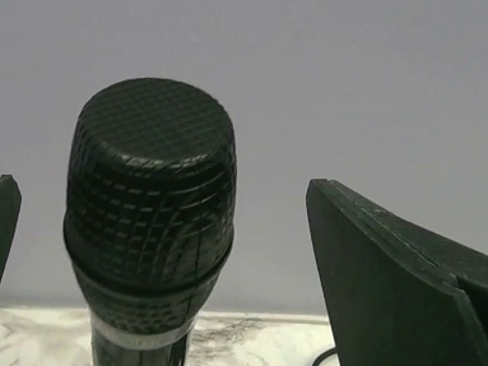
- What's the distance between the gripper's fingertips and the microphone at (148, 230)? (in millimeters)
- 43 millimeters.
